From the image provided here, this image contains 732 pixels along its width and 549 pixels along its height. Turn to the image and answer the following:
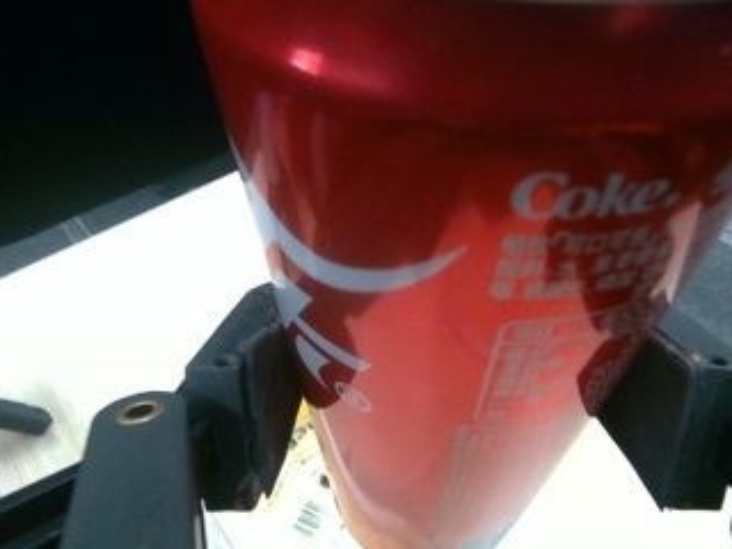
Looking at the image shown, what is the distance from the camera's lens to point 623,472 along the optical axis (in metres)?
0.319

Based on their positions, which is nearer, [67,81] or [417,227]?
[417,227]

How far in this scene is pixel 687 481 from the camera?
7.1 cm

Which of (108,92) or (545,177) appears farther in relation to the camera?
(108,92)

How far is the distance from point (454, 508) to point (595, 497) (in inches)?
11.02

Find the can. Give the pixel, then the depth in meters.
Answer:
[486,284], 0.046 meters

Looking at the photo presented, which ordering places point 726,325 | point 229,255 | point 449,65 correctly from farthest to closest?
point 726,325 > point 229,255 > point 449,65

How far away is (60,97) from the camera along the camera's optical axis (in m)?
0.885

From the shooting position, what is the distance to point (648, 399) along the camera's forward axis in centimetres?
7.6

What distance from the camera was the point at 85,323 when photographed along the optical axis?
432 mm

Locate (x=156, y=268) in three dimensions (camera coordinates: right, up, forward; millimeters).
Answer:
(-193, 5, 474)

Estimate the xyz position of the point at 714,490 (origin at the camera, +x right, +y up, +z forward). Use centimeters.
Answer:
(5.2, -3.3, 7.1)

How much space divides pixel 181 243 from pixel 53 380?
0.162 metres

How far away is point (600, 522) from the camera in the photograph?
0.300 m

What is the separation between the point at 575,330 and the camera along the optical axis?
0.170ft

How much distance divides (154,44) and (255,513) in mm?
901

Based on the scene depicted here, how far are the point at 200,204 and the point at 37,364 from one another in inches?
8.31

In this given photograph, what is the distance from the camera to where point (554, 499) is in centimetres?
31.0
